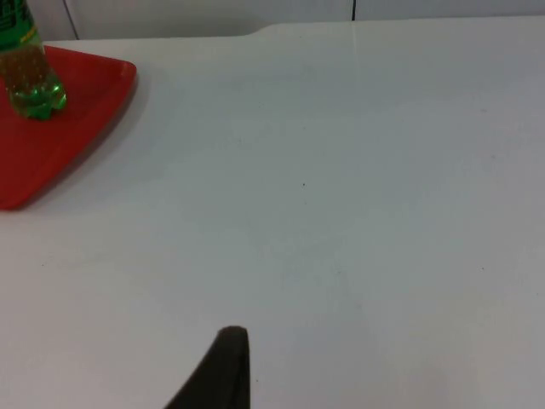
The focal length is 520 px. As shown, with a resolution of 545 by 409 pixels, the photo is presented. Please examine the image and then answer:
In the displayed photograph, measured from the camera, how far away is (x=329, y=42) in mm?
702

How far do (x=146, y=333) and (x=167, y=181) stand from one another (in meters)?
0.18

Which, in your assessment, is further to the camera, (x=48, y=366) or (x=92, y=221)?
(x=92, y=221)

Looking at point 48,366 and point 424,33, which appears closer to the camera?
point 48,366

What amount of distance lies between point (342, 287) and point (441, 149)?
209 mm

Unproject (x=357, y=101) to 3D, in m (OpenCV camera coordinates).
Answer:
(0.102, -0.140, 0.618)

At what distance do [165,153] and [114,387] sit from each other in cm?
26.4

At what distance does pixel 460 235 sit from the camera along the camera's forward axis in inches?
19.08

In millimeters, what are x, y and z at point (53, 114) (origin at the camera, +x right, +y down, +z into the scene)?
(-257, -123, 617)

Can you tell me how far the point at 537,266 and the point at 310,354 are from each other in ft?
0.71

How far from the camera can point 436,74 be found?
0.64 metres

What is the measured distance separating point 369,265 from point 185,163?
0.23 metres

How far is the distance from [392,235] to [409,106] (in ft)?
0.64

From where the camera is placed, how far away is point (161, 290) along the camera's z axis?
460mm

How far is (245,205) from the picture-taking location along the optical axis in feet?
1.71

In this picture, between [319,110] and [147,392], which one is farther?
[319,110]

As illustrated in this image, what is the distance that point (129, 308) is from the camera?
451 mm

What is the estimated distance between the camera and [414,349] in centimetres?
41.4

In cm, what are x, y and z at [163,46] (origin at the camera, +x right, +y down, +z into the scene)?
(-14.8, -23.6, 71.4)

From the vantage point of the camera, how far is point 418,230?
49.0 cm

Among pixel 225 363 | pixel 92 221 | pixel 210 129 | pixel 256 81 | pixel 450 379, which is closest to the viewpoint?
pixel 225 363

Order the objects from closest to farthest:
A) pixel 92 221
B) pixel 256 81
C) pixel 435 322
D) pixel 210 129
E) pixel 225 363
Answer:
pixel 225 363 → pixel 435 322 → pixel 92 221 → pixel 210 129 → pixel 256 81

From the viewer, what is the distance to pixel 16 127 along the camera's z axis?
1.991ft
